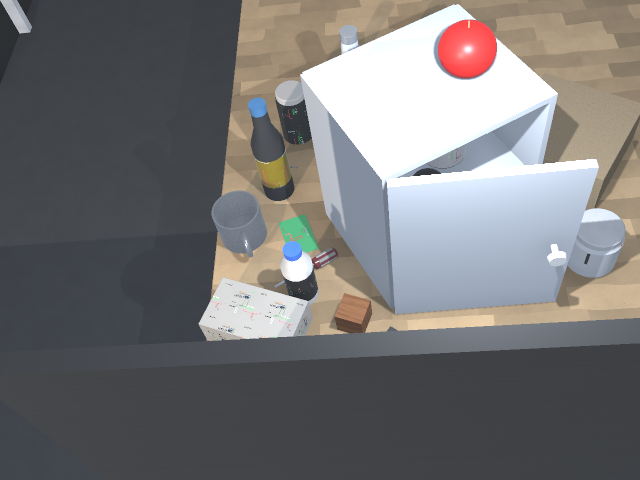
* **the box located at x=253, y=313 compared to the mug located at x=237, y=215, nearer:** the box
* **depth at the bottle located at x=298, y=273:** 111.8 cm
* **the point at x=483, y=283 z-depth:** 109.2 cm
* **the box located at x=253, y=313 to the point at x=483, y=283 dist:** 37.5 cm
* **sensor-to-screwdriver located at x=321, y=260 distance:** 122.5 cm
* **farther from camera (the point at x=331, y=193 vs the point at x=533, y=80):** the point at x=331, y=193
